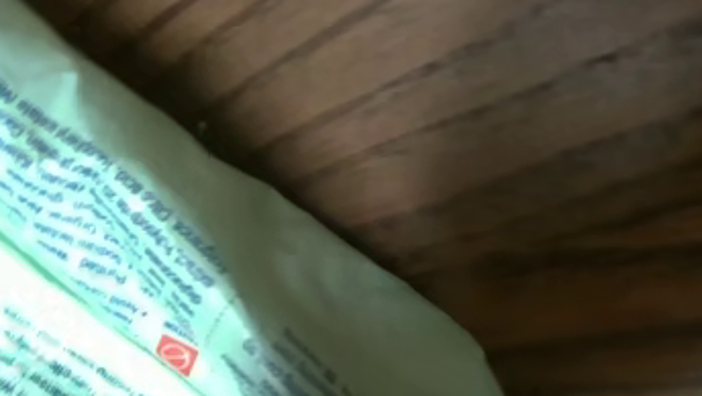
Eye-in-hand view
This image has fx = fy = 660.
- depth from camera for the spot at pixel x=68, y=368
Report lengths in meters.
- 0.106 meters
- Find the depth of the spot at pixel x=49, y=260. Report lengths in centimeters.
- 10.1 centimeters
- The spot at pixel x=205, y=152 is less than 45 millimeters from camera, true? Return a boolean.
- false
